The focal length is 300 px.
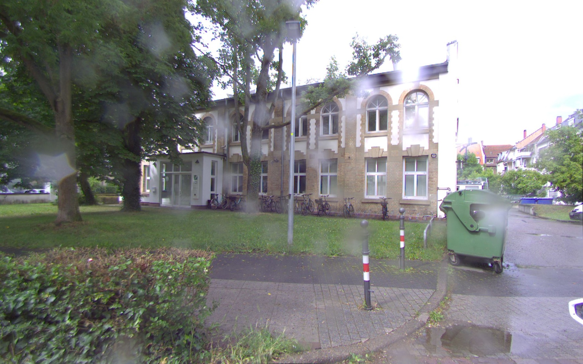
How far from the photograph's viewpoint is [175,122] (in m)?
14.7

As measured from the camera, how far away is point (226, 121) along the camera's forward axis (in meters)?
22.1

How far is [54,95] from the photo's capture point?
26.7 ft

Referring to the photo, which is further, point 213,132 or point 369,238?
point 213,132

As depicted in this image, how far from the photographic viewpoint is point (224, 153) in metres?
22.1

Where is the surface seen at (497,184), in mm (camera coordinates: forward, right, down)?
(66292, 45177, 130)

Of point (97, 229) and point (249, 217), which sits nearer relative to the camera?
point (97, 229)

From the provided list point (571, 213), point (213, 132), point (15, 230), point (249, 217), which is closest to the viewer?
point (15, 230)

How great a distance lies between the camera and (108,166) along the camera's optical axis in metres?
13.7

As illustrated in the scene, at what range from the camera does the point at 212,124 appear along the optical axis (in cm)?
2292

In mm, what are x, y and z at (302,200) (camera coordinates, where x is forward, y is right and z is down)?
(16982, 506, 890)

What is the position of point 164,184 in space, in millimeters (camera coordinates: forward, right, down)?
(24043, -10405, 53)

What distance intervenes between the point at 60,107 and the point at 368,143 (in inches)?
550

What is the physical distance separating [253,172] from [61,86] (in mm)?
7606

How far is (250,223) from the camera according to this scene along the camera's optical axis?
9.74 meters

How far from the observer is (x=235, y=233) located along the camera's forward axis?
7.69m

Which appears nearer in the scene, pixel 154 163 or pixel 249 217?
pixel 249 217

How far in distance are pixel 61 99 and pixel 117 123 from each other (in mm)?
8629

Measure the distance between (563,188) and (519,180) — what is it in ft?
157

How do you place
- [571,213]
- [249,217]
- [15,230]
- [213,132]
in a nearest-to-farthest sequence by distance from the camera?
[15,230] < [249,217] < [571,213] < [213,132]

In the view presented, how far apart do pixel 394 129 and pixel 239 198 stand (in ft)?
34.8

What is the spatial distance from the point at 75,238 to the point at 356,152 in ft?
46.0

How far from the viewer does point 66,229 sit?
25.4 feet
